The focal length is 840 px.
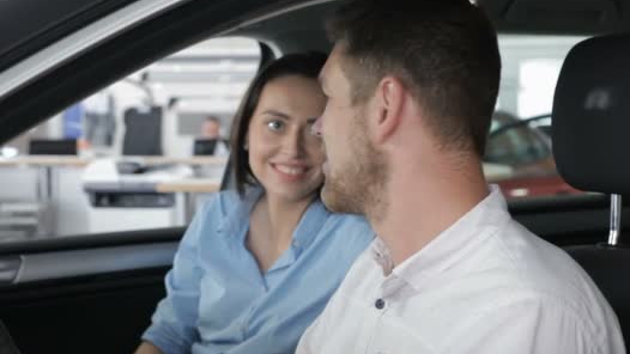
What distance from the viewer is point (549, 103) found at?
65.8 inches

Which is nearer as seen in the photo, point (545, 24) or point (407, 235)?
point (407, 235)

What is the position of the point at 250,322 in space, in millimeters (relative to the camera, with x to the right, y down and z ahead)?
(-144, 327, 1885)

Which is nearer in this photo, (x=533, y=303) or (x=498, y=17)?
(x=533, y=303)

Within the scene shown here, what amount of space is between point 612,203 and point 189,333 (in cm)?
103

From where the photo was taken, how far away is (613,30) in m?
2.40

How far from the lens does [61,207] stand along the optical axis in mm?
7892

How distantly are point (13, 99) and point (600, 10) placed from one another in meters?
1.83

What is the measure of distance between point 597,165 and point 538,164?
14.5ft

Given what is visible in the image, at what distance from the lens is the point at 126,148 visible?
870 centimetres

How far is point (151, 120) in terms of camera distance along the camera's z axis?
8764 millimetres

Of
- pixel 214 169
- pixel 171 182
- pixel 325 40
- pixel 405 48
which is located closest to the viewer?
pixel 405 48

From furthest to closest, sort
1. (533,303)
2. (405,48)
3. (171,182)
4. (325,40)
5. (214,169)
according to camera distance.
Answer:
(214,169) > (171,182) > (325,40) > (405,48) > (533,303)

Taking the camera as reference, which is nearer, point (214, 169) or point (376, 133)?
point (376, 133)

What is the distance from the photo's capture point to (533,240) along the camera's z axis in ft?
4.22

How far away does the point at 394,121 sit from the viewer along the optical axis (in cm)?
133

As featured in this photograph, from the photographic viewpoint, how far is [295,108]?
6.53ft

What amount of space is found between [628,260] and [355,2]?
750mm

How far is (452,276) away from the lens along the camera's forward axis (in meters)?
1.25

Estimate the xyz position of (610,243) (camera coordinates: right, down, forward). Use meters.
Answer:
(0.63, 0.14, 1.80)

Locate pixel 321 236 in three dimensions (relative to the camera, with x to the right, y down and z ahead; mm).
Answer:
(15, 135, 1922)

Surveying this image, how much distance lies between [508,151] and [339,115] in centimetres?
477

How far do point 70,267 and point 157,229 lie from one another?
344 millimetres
